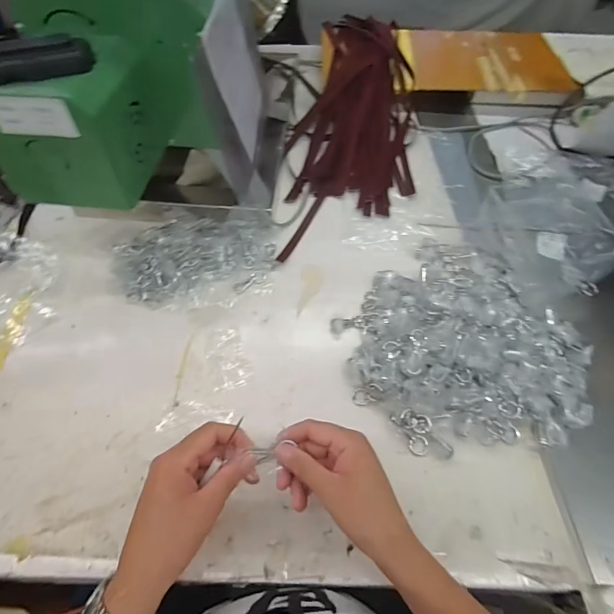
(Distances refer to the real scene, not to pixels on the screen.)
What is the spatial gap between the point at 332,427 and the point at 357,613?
0.518ft

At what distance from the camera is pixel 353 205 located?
0.712 m

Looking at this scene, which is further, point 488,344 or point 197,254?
point 197,254

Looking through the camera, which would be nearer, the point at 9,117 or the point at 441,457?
the point at 9,117

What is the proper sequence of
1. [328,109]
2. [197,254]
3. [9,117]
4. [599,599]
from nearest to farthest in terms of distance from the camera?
[9,117]
[599,599]
[197,254]
[328,109]

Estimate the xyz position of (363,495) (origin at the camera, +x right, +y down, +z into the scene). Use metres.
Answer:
(0.048, 0.164, 0.359)

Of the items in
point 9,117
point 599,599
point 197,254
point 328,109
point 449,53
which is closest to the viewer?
point 9,117

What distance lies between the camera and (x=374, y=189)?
73.2 centimetres

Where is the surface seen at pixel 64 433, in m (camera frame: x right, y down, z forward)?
(-0.304, 0.155, 0.475)

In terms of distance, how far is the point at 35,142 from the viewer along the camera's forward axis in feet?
1.301

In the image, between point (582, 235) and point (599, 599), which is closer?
point (599, 599)

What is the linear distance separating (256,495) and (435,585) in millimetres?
192

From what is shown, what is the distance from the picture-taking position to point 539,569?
43.4 cm

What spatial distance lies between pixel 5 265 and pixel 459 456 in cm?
72.8

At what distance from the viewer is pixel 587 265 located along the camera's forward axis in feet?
2.189

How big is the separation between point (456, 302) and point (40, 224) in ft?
2.325

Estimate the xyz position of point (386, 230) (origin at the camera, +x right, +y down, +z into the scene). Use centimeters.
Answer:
(13.7, -13.8, 67.5)

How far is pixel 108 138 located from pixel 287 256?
32.2 cm

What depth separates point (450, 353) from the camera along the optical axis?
499mm

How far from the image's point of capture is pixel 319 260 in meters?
0.644

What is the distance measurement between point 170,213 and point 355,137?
42.1 cm

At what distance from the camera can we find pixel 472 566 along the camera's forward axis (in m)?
0.432

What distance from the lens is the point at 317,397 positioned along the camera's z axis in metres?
0.521
